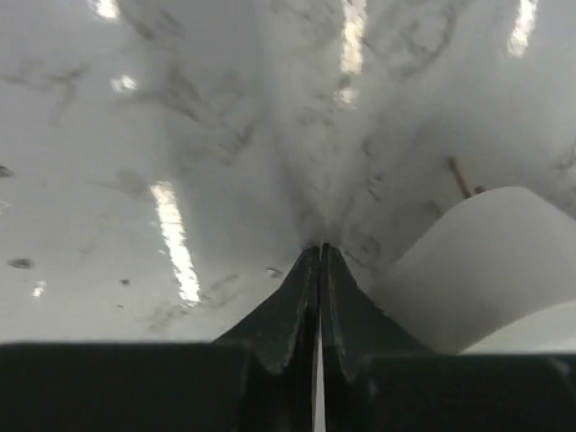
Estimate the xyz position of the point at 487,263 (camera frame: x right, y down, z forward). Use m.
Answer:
(0.050, 0.012, 0.118)

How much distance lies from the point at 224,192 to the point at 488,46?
7.4 centimetres

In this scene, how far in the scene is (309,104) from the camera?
0.113 m

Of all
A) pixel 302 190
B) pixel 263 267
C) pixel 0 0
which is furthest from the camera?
pixel 263 267

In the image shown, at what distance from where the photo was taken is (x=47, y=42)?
0.094 metres

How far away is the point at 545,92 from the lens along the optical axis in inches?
4.73

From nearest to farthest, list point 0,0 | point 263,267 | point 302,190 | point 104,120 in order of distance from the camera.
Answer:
point 0,0 → point 104,120 → point 302,190 → point 263,267

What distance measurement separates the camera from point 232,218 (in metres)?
0.136

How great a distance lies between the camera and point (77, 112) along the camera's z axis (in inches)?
4.17

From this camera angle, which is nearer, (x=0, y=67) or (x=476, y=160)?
(x=0, y=67)

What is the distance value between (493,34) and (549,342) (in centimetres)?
7.9

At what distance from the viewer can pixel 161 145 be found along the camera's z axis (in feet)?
0.378

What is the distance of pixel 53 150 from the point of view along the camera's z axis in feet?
0.367

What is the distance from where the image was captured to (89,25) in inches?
3.67

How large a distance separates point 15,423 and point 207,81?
8.3 centimetres

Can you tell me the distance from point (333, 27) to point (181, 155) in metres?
0.047

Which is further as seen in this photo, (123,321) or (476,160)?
(123,321)

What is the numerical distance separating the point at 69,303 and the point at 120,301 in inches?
0.56

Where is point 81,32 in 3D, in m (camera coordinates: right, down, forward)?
(-0.039, -0.035, 0.094)

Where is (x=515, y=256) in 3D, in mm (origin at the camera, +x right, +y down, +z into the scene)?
(56, 10, 116)

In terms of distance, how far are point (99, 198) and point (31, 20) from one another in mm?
46

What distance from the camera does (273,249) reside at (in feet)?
0.486

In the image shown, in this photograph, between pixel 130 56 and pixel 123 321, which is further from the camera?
pixel 123 321
